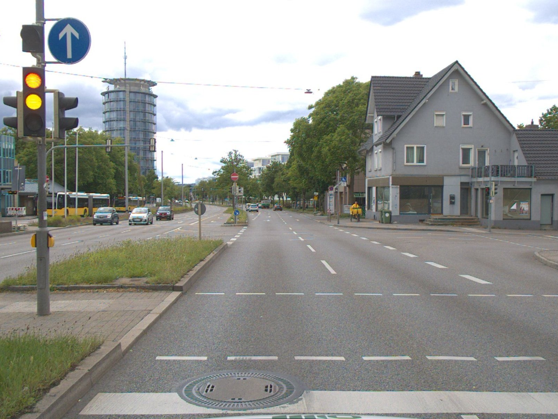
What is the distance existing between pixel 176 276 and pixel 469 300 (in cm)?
514

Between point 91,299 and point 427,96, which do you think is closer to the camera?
point 91,299

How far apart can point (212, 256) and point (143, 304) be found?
6.41 metres

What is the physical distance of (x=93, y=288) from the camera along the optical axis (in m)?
9.70

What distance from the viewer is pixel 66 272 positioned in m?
10.6

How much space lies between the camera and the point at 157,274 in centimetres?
1071

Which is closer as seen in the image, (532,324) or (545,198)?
(532,324)

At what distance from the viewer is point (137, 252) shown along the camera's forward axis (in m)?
13.5

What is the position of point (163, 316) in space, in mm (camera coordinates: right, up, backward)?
(-1573, -1380, -7679)

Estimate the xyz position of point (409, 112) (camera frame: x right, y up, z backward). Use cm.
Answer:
(1006, 712, -4310)

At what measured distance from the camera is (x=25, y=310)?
8007 mm

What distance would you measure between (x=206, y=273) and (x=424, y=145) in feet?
112

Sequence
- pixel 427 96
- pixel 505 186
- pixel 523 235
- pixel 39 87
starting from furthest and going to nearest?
pixel 427 96, pixel 505 186, pixel 523 235, pixel 39 87

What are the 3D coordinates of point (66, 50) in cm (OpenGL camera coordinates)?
(-284, 202, -755)

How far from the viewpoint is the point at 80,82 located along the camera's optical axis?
766cm

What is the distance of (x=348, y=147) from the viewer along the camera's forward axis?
57964 millimetres

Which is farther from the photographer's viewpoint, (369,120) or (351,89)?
(351,89)

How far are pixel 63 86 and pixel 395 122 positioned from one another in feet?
135

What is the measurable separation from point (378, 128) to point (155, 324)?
43694 mm

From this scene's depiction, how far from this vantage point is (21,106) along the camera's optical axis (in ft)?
24.6

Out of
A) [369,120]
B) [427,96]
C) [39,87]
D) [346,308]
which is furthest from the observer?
[369,120]

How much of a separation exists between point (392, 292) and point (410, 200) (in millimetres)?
42123

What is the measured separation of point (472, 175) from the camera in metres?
43.8
